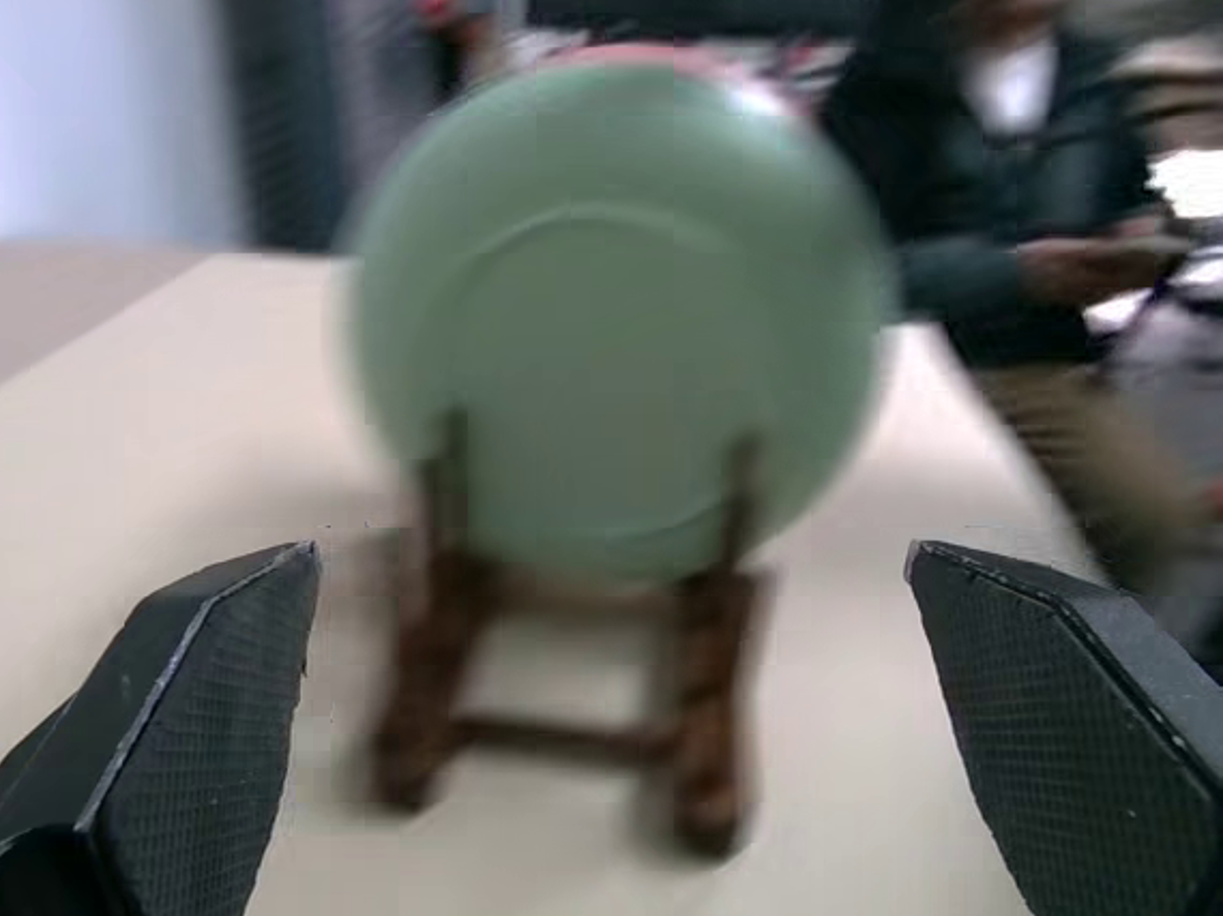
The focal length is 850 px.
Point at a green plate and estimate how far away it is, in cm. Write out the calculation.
Pixel: (625, 262)
Edges: (507, 79), (720, 517)
Apparent size = sqrt((720 - 507)**2 + (517 - 79)**2) = 487 px
Real size ~ 15.6 cm
Depth = focal length * real size / apparent size = 850 * 15.6 / 487 = 27.2 cm
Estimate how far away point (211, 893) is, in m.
0.071
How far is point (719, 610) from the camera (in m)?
0.302
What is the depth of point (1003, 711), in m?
0.083
